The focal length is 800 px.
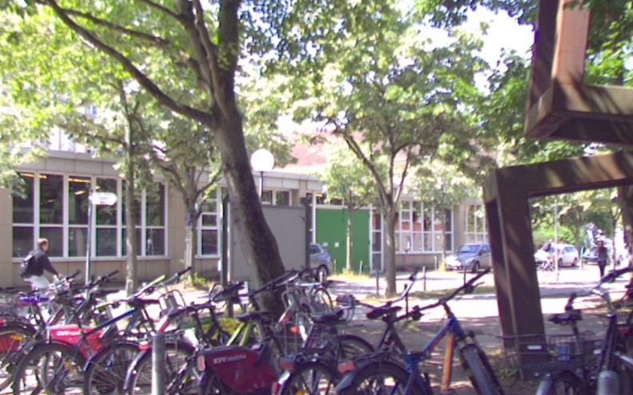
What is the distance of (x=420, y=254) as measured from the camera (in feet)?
154

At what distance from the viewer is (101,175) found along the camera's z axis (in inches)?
1157

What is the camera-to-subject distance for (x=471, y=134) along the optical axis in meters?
21.6

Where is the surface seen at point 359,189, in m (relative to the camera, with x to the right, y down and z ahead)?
(1.89, -0.35, 35.68)

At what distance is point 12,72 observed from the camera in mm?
13227

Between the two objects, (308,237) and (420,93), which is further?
(420,93)

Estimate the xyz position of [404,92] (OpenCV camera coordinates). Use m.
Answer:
(2.52, -2.92, 23.01)

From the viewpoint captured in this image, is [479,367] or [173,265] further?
[173,265]

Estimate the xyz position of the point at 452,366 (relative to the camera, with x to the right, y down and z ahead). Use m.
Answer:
(1.64, 1.99, 9.60)

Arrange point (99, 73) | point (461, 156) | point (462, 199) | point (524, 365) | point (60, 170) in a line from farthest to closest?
point (462, 199) > point (60, 170) > point (461, 156) > point (99, 73) > point (524, 365)

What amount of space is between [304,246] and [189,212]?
15143 millimetres

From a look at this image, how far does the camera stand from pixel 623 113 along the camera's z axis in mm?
7330

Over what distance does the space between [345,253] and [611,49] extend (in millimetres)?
20116

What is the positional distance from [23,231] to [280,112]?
1039 centimetres

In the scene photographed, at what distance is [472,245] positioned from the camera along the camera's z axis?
5215cm

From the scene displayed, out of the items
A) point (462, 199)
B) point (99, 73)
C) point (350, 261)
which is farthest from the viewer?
point (462, 199)

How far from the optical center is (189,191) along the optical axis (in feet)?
93.7

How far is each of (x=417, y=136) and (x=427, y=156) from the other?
0.74 m

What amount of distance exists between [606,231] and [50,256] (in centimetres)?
5972

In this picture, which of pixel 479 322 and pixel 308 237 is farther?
pixel 479 322

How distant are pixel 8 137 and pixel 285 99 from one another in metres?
8.48

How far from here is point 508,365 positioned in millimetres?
8971

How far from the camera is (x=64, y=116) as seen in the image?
1503 cm
